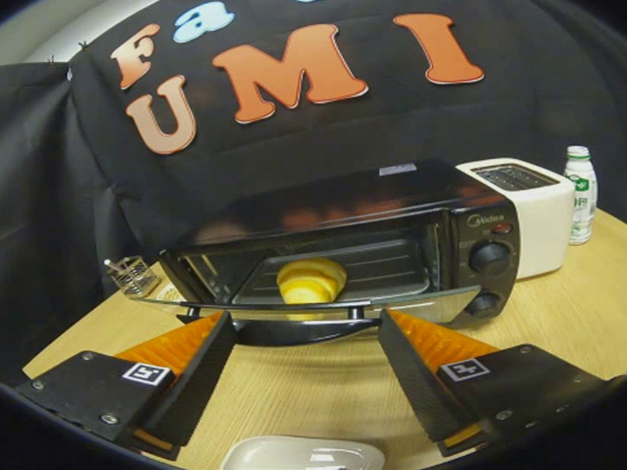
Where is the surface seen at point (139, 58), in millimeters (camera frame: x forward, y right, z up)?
(630, -583, 670)

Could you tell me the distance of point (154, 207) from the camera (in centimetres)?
94.2

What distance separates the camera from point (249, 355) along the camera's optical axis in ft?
1.202

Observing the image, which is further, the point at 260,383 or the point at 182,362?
the point at 260,383

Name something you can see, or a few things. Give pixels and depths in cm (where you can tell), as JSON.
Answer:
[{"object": "white dish", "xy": [303, 454]}, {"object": "white toaster", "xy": [527, 215], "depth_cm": 28.6}, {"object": "small white bottle", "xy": [580, 194]}, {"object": "small wire rack", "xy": [132, 275]}, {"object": "black toaster oven", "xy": [402, 232]}, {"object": "wooden table", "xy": [610, 311]}]

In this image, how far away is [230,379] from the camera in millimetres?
326

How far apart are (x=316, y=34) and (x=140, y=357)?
798 millimetres

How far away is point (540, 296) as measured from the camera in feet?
0.974

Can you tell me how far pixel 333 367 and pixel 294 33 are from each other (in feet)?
2.717

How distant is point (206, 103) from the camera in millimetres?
700

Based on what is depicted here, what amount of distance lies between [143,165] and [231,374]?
2.857ft

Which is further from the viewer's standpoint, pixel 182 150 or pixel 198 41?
pixel 182 150

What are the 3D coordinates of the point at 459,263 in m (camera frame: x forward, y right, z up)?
(0.237, 0.135, -0.032)

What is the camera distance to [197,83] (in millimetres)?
668

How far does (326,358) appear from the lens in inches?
12.98

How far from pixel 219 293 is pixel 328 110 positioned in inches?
22.70

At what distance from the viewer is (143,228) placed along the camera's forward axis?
3.310ft

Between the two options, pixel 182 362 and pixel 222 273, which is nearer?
pixel 182 362
